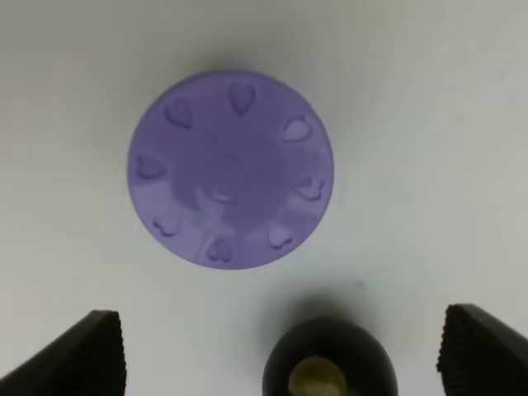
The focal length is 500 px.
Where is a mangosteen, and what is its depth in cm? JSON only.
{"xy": [330, 366], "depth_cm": 20.3}
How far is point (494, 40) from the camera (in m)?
0.214
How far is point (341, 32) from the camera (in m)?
0.213
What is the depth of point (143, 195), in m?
0.174
